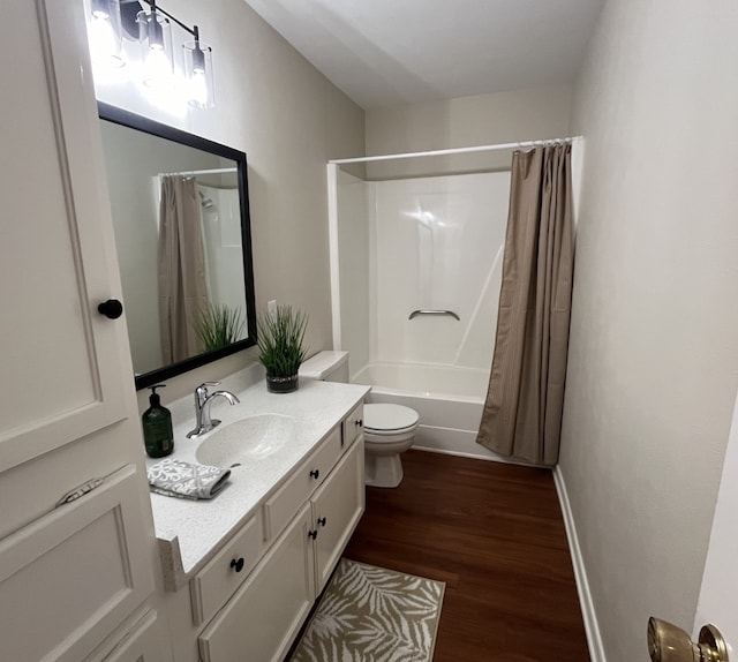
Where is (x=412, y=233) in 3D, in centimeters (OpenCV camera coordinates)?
(35, -80, 336)

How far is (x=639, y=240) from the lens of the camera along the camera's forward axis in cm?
117

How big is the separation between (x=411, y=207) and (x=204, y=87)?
2.06 m

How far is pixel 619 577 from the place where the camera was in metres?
1.22

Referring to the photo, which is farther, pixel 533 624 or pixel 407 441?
pixel 407 441

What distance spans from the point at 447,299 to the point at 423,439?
1.16 metres

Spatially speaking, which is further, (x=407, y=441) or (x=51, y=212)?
(x=407, y=441)

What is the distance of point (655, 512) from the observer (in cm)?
95

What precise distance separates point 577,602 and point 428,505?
32.0 inches

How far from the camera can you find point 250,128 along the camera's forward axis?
1.87m

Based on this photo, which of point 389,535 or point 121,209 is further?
point 389,535

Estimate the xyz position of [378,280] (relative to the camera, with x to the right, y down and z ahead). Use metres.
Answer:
(0.08, -0.43, 3.52)

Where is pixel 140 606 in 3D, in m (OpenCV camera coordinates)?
(-0.41, 0.49, 0.73)

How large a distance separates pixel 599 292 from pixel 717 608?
137 cm

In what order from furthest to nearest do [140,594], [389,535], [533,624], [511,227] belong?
[511,227], [389,535], [533,624], [140,594]

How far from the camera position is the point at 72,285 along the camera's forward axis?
0.58 meters

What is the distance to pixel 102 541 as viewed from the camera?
637 millimetres

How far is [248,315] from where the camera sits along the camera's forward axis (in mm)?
1891

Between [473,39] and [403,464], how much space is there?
8.14ft

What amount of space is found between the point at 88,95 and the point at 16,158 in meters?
0.16

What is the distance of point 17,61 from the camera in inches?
19.8

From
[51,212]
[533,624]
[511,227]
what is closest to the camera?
[51,212]

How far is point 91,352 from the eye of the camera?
1.99ft
